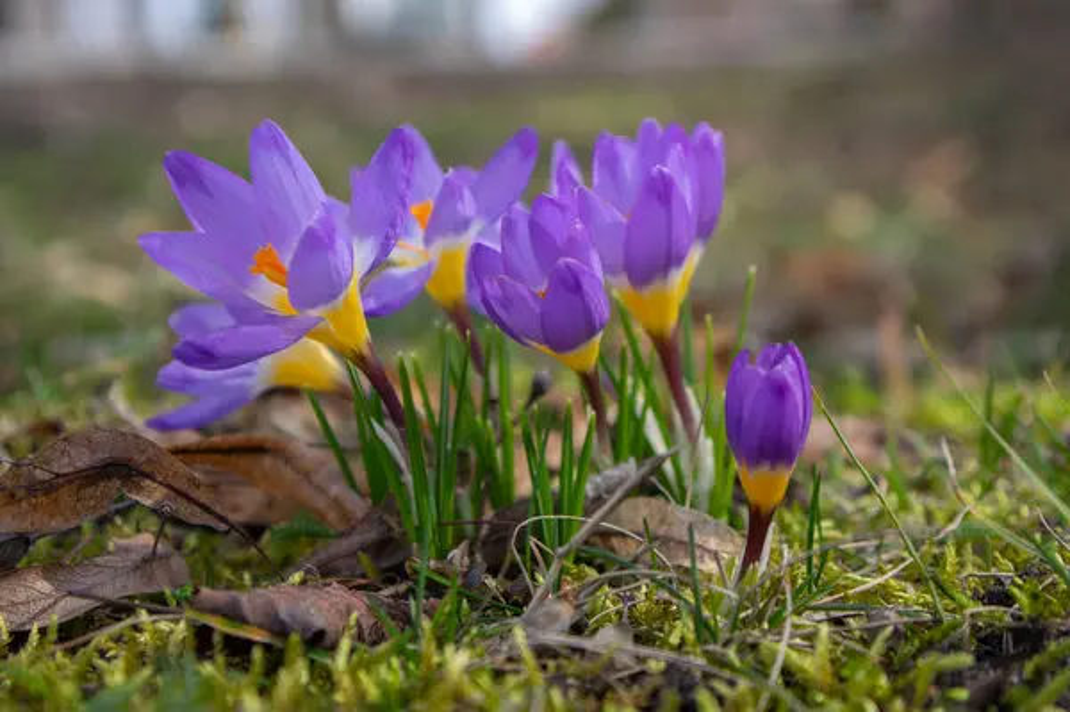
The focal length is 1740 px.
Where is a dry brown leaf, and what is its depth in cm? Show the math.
Location: (307, 611)
Opposite edges: (193, 602), (407, 620)
Apparent size = √((407 − 193)² + (620 − 602)²) = 215 px
Actual size ≈ 4.5 cm
Depth = focal length × actual size ÷ apparent size = 1740 × 4.5 ÷ 215 = 36.4 cm
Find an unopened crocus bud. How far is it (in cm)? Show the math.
Location: (767, 430)
Opposite edges: (755, 561), (773, 345)
Apparent size = √((773 − 755)² + (561 − 345)²) = 217 px
Actual size ≈ 4.4 cm
Depth = focal length × actual size ÷ apparent size = 1740 × 4.4 ÷ 217 = 35.3 cm
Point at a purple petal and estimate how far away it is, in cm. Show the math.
Location: (243, 343)
Opposite edges: (175, 357), (321, 320)
Apparent size = √((321 − 175)² + (357 − 320)²) = 151 px
Actual size ≈ 3.0 cm
Depth = focal length × actual size ÷ apparent size = 1740 × 3.0 ÷ 151 = 34.6 cm
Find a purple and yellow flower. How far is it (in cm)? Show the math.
Location: (291, 254)
Opposite edges: (141, 243), (430, 268)
Apparent size = √((430 − 141)² + (268 − 243)²) = 290 px
Actual size ≈ 6.1 cm
Depth = focal length × actual size ÷ apparent size = 1740 × 6.1 ÷ 290 = 36.6 cm
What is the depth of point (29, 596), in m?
0.383
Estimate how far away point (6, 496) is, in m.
0.395
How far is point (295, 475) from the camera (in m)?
0.433
